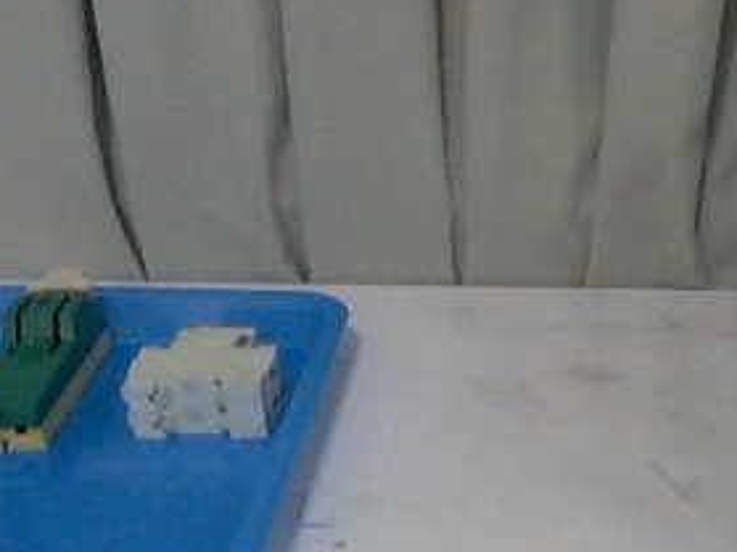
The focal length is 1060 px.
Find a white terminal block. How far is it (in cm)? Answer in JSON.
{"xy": [204, 384], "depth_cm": 57.6}
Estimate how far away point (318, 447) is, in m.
0.59
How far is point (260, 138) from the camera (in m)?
0.69
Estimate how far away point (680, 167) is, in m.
0.69
